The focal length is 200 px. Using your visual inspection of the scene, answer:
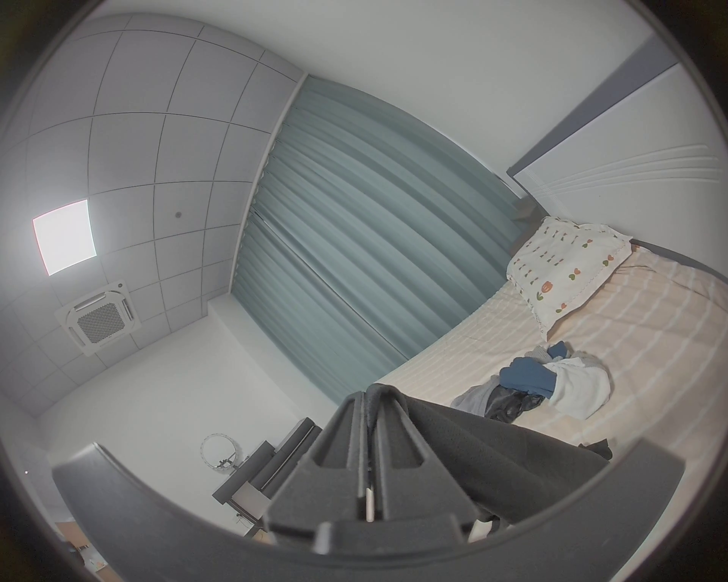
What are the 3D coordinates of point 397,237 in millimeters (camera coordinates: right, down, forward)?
(284, -450, 1574)

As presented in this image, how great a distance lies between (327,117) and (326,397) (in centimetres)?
355.5

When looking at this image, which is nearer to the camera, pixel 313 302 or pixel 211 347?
pixel 313 302

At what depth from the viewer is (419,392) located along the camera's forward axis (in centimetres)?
101.1

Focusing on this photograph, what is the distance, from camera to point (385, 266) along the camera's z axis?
1.711 meters

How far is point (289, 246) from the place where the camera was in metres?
2.102

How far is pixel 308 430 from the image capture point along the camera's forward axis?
2360mm

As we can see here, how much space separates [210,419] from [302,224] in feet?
9.436

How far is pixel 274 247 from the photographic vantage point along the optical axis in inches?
87.25

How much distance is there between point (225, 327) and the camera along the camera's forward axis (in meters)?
2.677

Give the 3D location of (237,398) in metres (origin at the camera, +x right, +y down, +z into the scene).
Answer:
(-1.857, 1.581, 2.387)

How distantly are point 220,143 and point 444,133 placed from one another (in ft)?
6.317

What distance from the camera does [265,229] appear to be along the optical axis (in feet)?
7.167

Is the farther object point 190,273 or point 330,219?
point 190,273

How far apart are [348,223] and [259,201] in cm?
128.4

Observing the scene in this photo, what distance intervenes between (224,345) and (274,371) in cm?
100.5

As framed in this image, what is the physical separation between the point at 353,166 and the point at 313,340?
2.043m

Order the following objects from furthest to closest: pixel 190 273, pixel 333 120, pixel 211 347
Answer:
pixel 211 347, pixel 190 273, pixel 333 120

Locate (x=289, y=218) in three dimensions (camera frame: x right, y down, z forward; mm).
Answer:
(-796, -791, 1972)

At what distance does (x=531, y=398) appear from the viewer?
1.288 ft

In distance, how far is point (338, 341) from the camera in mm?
2283

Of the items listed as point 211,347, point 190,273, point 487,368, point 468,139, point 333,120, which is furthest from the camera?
point 211,347

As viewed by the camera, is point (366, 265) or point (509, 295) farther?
point (366, 265)
